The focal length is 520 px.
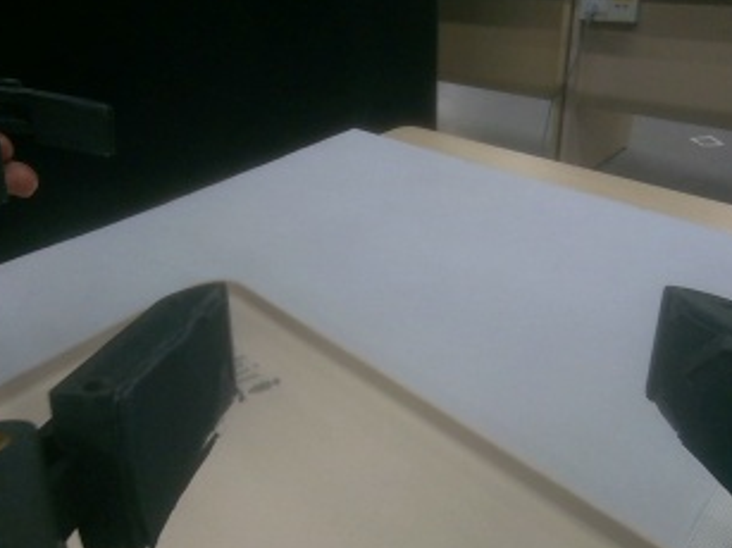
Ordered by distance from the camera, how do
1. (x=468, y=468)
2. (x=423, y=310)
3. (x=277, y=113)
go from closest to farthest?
(x=468, y=468), (x=423, y=310), (x=277, y=113)

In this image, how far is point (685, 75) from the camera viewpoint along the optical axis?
1.44 m

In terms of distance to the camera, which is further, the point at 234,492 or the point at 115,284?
the point at 115,284

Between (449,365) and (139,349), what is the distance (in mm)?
273

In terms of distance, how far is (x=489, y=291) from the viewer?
0.38 m

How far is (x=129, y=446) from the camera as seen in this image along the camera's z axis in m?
0.06

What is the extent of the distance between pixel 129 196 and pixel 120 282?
0.59 metres

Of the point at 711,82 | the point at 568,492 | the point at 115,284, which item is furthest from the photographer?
the point at 711,82

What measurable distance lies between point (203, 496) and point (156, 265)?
0.25m

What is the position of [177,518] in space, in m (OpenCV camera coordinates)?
(-0.092, 0.120, 0.258)

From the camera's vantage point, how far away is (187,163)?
1.04m

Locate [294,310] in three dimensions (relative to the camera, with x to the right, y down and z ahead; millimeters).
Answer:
(-53, 28, 391)

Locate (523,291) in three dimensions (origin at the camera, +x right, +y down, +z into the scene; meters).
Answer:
(0.117, 0.013, 0.378)

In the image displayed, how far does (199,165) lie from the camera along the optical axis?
41.78 inches

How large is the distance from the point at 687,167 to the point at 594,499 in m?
2.28

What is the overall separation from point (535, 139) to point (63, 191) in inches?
85.24

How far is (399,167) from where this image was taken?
0.59 meters

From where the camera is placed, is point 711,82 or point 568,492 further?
point 711,82

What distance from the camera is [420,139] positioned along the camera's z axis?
0.71 metres

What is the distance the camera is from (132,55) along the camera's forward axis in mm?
907

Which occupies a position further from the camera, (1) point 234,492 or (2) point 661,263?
(2) point 661,263

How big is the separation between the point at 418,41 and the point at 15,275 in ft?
4.12

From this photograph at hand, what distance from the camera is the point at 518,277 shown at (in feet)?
1.29
